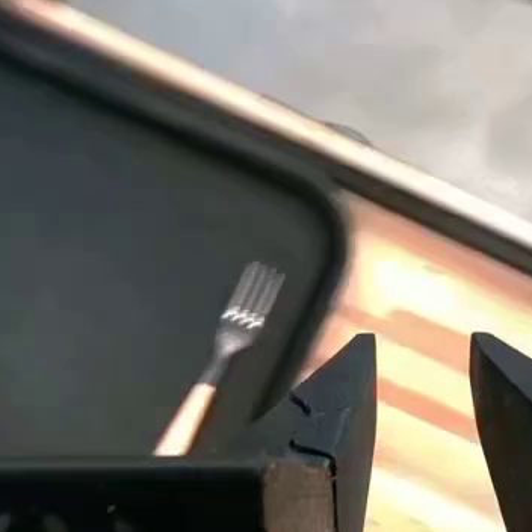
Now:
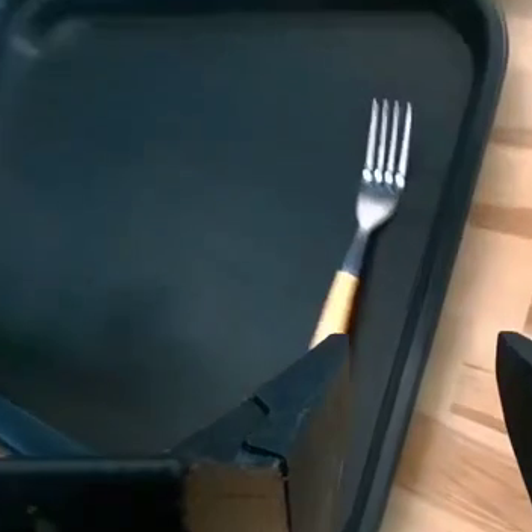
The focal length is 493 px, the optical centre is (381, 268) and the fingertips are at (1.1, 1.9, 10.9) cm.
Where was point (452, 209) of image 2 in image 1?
[297, 351]
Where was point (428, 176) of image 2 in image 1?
[277, 324]
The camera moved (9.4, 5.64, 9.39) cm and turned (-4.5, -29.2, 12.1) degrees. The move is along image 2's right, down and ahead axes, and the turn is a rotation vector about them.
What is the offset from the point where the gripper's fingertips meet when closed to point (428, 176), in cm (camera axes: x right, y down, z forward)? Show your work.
In image 1: (277, 324)
Lens distortion: small
With the camera's turn undone = (277, 324) rotated by (4.5, 29.2, -12.1) degrees = (543, 279)
Disparity in x = 543 - 428 = 115 px
Pixels from centre = 543 - 381 = 162 px
Depth = (focal length × move right - pixels from centre × move ahead) / disparity = (493 × 9.4 - 162 × 9.39) / 115 = (4634.2 - 1521.18) / 115 = 3113.02 / 115 = 27.1 cm
Right of the camera = (x - centre x) × depth / focal length = (428 - 381) × 27.1 / 493 = 2.6 cm
Down from the camera = (y - centre y) × depth / focal length = (176 - 268) × 27.1 / 493 = -5.1 cm
From the fingertips = (right, down, depth) - fingertips = (2.6, -5.1, 27.1) - (1.1, 1.9, 10.9) = (1.5, -7.0, 16.2) cm
Between the fingers? no
